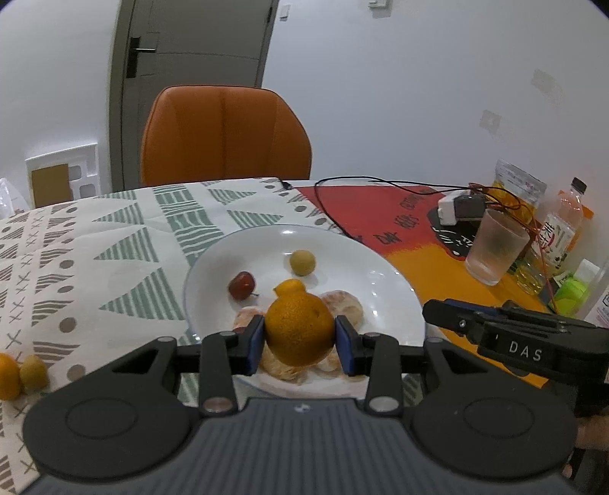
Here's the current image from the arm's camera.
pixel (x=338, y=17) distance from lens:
90 centimeters
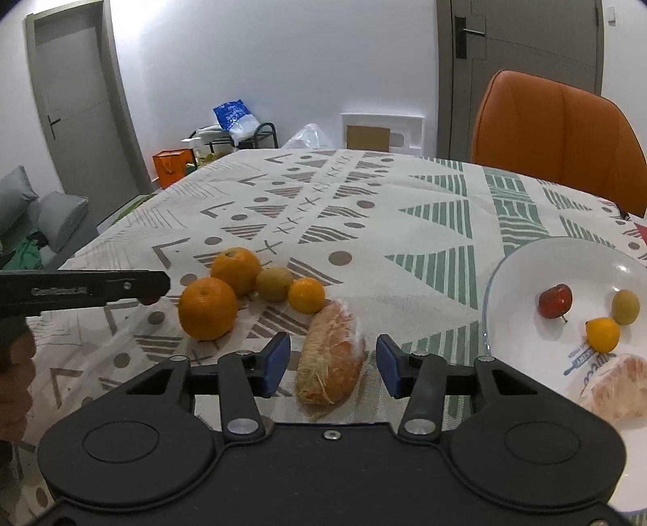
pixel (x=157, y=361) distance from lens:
18 centimeters
